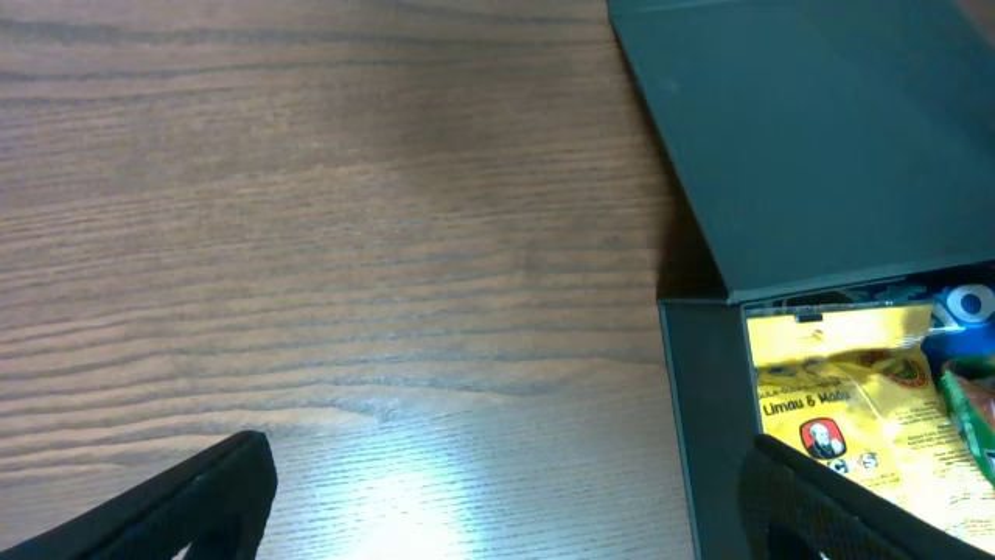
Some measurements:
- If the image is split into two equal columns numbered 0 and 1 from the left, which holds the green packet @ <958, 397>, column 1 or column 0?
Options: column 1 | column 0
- column 1
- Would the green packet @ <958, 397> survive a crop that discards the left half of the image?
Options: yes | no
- yes
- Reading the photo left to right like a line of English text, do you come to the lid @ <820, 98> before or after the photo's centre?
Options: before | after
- after
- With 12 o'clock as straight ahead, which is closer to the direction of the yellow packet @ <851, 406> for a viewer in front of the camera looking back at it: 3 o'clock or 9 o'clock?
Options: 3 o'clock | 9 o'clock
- 9 o'clock
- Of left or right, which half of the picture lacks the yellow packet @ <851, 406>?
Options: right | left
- left
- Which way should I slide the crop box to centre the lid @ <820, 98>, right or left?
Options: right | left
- right
